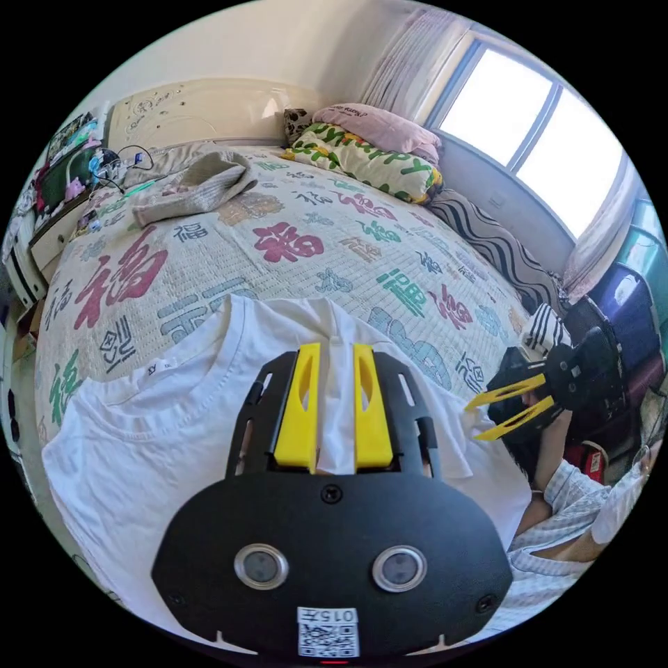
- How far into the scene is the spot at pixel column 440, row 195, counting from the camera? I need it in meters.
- 0.994 m, roughly.
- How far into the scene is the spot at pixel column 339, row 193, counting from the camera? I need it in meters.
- 0.630 m, roughly.
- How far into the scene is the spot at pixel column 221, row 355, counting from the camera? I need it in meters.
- 0.207 m, roughly.
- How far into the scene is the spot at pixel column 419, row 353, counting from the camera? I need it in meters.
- 0.306 m, roughly.
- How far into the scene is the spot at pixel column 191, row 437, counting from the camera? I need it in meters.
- 0.152 m, roughly.
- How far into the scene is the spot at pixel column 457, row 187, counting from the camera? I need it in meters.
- 1.030 m, roughly.
